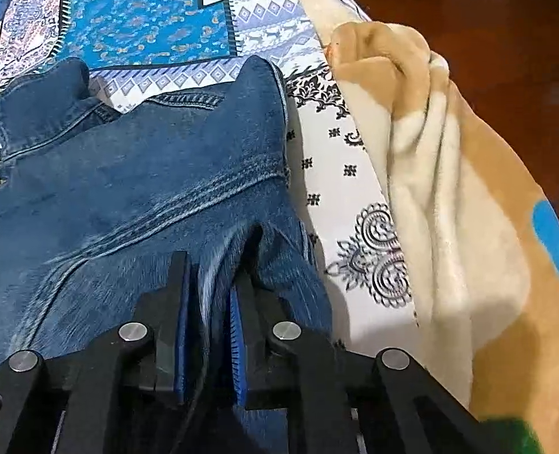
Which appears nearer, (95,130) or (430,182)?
(430,182)

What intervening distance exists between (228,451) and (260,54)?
1.019 feet

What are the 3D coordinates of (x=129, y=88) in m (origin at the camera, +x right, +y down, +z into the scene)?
(-0.134, -0.127, 0.284)

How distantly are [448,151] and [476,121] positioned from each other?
5.7 cm

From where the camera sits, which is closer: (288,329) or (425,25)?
(288,329)

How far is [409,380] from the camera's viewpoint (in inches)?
2.80

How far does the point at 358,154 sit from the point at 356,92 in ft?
0.161

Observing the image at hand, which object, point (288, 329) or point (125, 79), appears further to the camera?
point (125, 79)

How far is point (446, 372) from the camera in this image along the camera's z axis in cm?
12.2

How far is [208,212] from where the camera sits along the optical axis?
144 mm

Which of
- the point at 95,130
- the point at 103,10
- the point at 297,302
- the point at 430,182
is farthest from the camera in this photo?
the point at 103,10

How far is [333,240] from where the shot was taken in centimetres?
14.9

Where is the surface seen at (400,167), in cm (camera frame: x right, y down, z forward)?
(6.5, -2.9, 17.8)

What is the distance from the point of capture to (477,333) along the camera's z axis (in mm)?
136

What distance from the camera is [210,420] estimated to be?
99 millimetres

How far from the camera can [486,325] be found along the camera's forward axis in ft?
0.452

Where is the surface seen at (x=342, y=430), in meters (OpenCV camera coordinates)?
(0.013, 0.038, 0.057)

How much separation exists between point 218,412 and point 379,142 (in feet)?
0.468

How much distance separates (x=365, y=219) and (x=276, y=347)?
0.279 feet

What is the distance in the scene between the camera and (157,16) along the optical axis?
0.360 metres

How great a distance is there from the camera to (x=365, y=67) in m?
0.212

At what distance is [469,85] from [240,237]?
0.992m

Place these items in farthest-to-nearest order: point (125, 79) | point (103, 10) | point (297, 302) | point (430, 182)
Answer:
point (103, 10)
point (125, 79)
point (430, 182)
point (297, 302)
